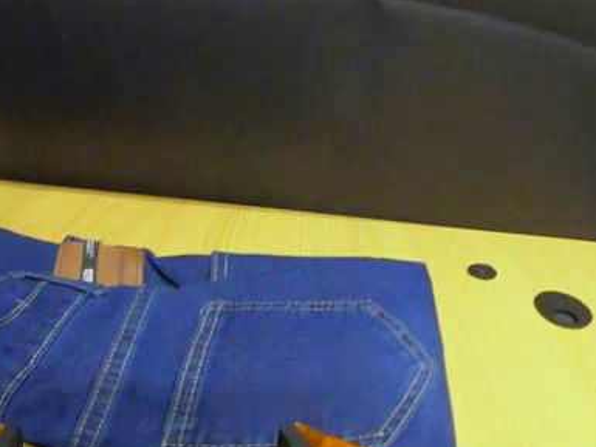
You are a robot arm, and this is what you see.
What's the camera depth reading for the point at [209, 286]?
303 mm from the camera.
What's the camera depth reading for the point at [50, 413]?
202 mm from the camera.
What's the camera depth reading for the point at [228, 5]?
353 mm from the camera.
